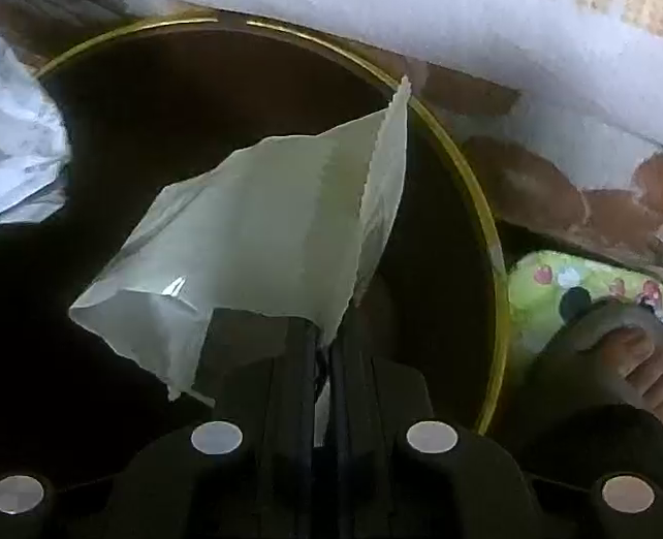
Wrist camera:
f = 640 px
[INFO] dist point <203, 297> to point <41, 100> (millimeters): 74
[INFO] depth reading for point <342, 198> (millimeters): 126
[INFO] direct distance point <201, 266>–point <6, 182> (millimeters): 57
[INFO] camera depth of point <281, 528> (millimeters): 73
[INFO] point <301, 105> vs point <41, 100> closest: point <41, 100>
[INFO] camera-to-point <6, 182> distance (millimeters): 136
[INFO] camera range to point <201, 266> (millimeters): 121
